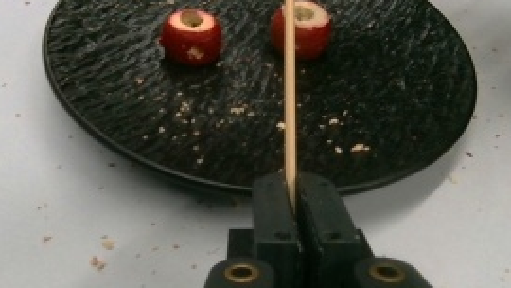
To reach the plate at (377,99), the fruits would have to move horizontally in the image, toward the right.
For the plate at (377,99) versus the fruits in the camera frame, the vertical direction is down.
